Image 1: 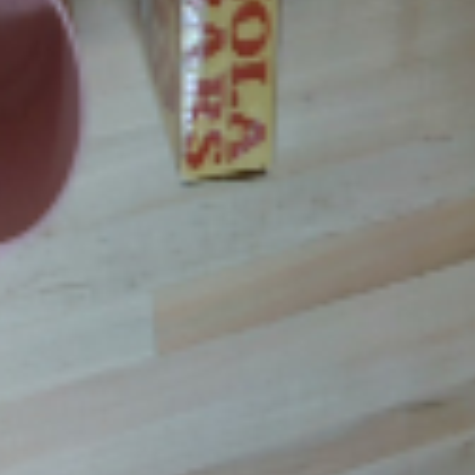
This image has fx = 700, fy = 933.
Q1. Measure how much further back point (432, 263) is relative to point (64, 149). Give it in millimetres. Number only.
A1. 182

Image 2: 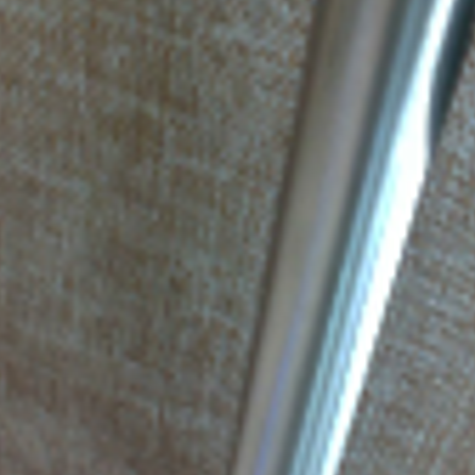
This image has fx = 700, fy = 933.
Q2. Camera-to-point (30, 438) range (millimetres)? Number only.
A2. 125

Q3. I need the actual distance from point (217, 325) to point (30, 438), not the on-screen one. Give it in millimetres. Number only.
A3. 43

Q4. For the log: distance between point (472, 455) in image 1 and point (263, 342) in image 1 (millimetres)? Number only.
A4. 185

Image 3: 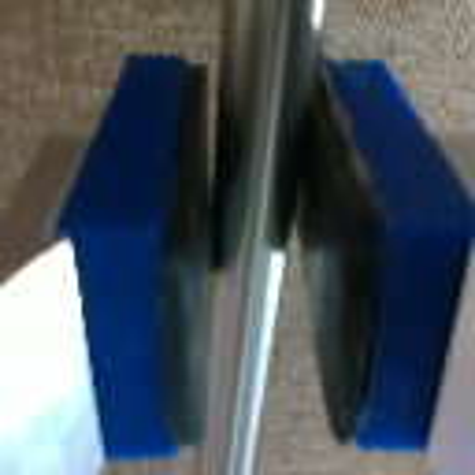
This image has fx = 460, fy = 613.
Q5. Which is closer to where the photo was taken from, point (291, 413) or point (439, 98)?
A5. point (439, 98)

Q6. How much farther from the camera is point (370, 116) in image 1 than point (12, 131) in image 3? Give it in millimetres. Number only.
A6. 104

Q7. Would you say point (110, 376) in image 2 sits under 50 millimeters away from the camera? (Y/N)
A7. N

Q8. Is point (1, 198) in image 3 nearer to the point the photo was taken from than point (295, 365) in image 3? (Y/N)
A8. Y

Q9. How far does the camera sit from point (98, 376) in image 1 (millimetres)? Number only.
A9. 402

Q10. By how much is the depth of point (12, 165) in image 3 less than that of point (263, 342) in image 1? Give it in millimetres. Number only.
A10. 127

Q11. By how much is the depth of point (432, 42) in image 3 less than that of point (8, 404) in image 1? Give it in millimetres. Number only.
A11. 92

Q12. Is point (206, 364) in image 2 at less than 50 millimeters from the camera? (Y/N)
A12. N

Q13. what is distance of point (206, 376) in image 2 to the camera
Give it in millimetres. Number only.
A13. 111

